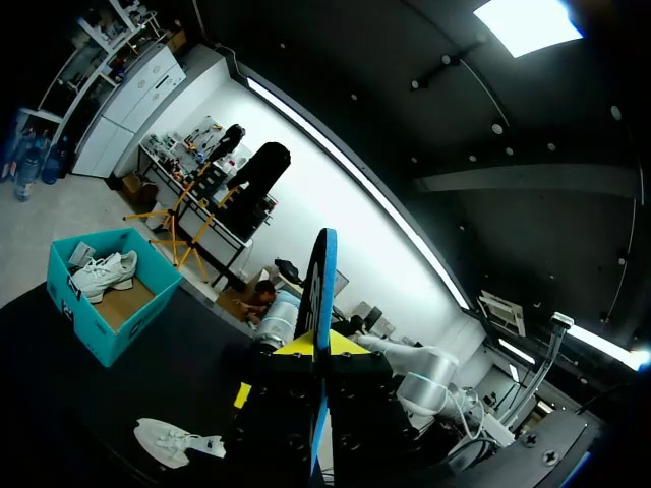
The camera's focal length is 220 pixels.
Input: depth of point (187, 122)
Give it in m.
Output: about 2.55 metres
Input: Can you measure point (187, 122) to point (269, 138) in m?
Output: about 1.49 metres
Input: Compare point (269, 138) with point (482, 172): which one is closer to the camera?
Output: point (482, 172)
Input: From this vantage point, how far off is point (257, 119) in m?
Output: about 2.85 metres
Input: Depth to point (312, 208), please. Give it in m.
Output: about 3.22 metres
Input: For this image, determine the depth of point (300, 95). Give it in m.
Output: about 2.57 metres
